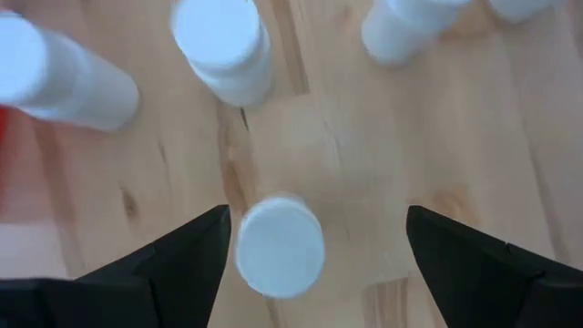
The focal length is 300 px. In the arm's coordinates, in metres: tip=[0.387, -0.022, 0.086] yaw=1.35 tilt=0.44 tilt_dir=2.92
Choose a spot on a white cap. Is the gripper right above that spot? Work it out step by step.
White cap: pixel (280, 254)
Spot straight below the gripper: (319, 216)
Gap right in the picture ≈ -0.016 m
Gap up in the picture ≈ -0.015 m
Picture right, in the arm's axes = (cos(yaw), sin(yaw)) = (cos(1.35), sin(1.35)) = (0.219, 0.976)
Picture up, in the arm's axes = (-sin(yaw), cos(yaw)) = (-0.976, 0.219)
Move = gap right · picture right + gap up · picture up = -0.016 · (0.219, 0.976) + (-0.015) · (-0.976, 0.219) = (0.011, -0.019) m
Target = tip + move = (0.387, -0.022) + (0.011, -0.019) = (0.398, -0.041) m
Length of the move = √(0.011² + (-0.019)²) = 0.022 m
Lined up (within 0.02 m)? 0.022 ≥ 0.02, so no
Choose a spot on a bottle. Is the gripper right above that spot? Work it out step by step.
Bottle: pixel (219, 31)
Spot straight below the gripper: (319, 216)
Gap right in the picture ≈ -0.039 m
Gap up in the picture ≈ 0.073 m
Picture right, in the arm's axes = (cos(yaw), sin(yaw)) = (cos(1.35), sin(1.35)) = (0.219, 0.976)
Picture up, in the arm's axes = (-sin(yaw), cos(yaw)) = (-0.976, 0.219)
Move = gap right · picture right + gap up · picture up = -0.039 · (0.219, 0.976) + 0.073 · (-0.976, 0.219) = (-0.080, -0.022) m
Target = tip + move = (0.387, -0.022) + (-0.080, -0.022) = (0.307, -0.044) m
Length of the move = √((-0.080)² + (-0.022)²) = 0.083 m
Lined up (within 0.02 m)? 0.083 ≥ 0.02, so no
